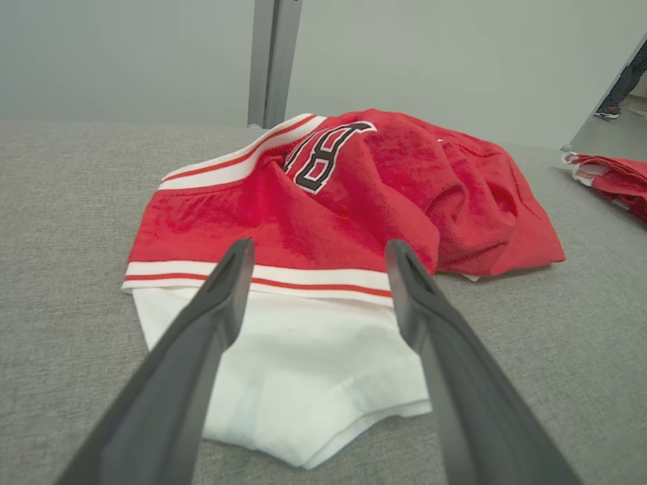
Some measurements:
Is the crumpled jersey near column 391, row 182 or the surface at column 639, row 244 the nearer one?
crumpled jersey near column 391, row 182
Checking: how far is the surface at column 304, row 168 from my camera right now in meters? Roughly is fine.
0.21
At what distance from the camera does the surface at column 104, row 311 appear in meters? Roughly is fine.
0.16
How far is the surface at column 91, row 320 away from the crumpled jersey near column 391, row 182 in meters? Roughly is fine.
0.18
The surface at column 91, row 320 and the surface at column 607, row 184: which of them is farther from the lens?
surface at column 607, row 184
